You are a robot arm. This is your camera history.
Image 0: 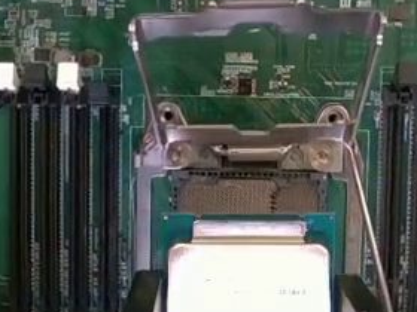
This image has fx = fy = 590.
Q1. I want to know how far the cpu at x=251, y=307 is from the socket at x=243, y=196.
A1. approx. 5.9 centimeters

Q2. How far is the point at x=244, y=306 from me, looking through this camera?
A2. approx. 14.1 centimeters

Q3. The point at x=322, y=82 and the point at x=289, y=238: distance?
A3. approx. 7.0 centimeters

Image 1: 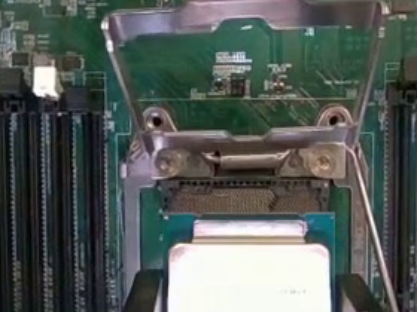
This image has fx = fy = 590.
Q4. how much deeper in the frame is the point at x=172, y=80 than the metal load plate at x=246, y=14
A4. approx. 6.1 centimeters

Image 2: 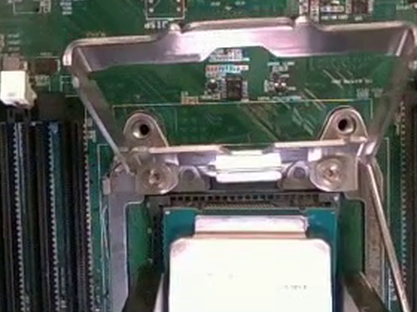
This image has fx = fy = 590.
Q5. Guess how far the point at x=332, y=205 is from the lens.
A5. approx. 15.7 centimeters

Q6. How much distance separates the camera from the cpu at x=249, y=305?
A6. approx. 15.0 centimeters

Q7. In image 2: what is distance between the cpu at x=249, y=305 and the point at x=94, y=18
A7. approx. 8.8 centimeters

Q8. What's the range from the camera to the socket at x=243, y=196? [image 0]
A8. approx. 19.5 centimeters

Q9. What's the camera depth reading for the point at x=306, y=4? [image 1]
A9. approx. 12.0 centimeters

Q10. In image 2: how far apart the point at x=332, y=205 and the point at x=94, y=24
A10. approx. 8.2 centimeters

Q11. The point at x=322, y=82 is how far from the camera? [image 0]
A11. approx. 19.6 centimeters

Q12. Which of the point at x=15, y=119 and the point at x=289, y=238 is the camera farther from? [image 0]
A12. the point at x=15, y=119

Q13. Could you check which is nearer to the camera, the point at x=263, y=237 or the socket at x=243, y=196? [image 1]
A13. the point at x=263, y=237

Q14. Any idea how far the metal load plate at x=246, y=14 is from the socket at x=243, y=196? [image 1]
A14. approx. 7.1 centimeters

